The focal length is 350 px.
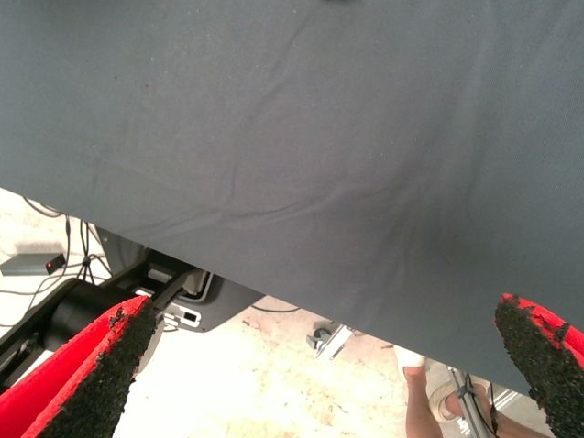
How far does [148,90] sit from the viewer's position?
0.948 ft

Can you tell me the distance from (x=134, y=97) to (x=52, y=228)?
1.404 m

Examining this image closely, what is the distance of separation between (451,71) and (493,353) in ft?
0.878

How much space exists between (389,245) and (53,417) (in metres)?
0.282

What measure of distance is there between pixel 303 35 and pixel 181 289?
727 millimetres

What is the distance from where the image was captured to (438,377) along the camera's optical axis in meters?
1.257

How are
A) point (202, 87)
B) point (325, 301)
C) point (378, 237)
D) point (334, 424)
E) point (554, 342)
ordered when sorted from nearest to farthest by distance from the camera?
point (554, 342) → point (202, 87) → point (378, 237) → point (325, 301) → point (334, 424)

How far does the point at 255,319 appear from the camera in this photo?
1444 millimetres

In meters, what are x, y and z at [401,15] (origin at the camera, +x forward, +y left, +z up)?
(0.249, -0.079, 0.147)

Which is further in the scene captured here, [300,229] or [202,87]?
[300,229]

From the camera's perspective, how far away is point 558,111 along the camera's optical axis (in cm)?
25.6

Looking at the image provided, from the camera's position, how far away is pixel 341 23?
0.256m

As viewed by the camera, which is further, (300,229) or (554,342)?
(300,229)

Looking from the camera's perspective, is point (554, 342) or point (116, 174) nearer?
point (554, 342)

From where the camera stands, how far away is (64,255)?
4.760 ft

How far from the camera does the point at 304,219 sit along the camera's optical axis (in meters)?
0.315

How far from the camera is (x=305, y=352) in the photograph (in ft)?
4.841

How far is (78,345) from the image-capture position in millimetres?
76

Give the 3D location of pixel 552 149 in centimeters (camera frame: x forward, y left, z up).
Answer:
(26.7, -20.2, 5.4)

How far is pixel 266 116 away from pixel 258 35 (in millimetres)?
61

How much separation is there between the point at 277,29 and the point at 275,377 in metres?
1.524

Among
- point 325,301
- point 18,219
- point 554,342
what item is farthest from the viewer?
point 18,219

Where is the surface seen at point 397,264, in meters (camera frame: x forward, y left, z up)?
(0.320, -0.096, -0.041)
